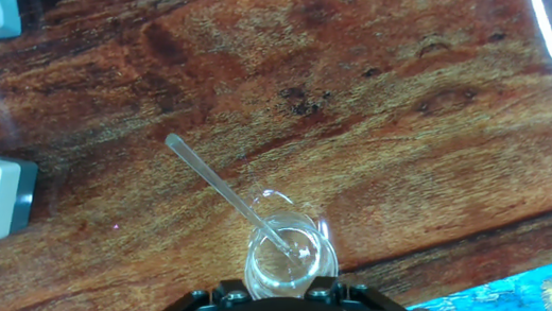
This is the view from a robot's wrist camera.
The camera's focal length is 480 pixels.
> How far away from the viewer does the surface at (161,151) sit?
The camera's distance to the surface at (161,151) comes out to 21.0 in.
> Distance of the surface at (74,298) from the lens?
From the lens, the surface at (74,298) is about 21.1 in away.
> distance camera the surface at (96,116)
In this image, the depth of the surface at (96,116) is roughly 20.8 in.
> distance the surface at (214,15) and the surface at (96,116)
The straight-line distance between the surface at (214,15) and the surface at (96,116) is 6.7 in.
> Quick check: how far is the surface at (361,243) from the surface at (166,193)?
The Euclidean distance from the surface at (361,243) to the surface at (166,193) measures 9.0 in.
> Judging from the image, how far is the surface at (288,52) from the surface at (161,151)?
The distance from the surface at (288,52) to the surface at (161,151) is 7.0 in.
